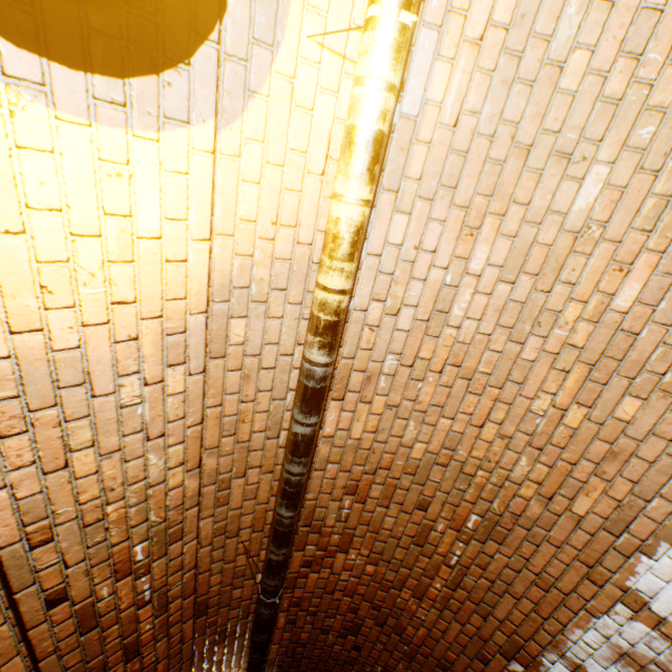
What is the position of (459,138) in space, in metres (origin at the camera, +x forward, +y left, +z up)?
(1.55, -0.57, 0.91)

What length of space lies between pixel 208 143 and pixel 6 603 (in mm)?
2255

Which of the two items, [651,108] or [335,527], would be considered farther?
[335,527]

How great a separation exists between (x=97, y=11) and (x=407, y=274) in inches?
58.1

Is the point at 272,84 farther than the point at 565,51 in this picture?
No

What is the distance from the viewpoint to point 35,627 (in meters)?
1.62

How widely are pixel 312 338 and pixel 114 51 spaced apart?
3.48 feet

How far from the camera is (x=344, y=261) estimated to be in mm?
1250

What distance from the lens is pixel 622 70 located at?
1405mm

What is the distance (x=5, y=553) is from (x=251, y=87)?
6.84ft

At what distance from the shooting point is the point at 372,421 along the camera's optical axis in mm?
2258

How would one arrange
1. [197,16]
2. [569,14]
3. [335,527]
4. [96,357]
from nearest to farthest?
[197,16] < [96,357] < [569,14] < [335,527]

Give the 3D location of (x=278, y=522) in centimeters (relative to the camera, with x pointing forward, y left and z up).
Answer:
(190, 32, -105)

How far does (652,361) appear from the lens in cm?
172

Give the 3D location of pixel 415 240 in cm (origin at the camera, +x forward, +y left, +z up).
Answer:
(174, -41, 49)

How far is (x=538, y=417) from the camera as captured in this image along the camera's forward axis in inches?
80.6

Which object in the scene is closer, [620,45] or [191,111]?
[191,111]

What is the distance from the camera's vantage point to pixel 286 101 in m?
1.33

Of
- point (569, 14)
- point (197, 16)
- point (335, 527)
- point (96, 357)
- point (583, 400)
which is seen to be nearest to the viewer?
point (197, 16)

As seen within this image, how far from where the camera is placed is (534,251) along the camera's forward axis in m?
1.73

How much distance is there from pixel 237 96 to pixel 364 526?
2.91m

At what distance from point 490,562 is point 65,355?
9.81ft

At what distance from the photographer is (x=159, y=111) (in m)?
1.05
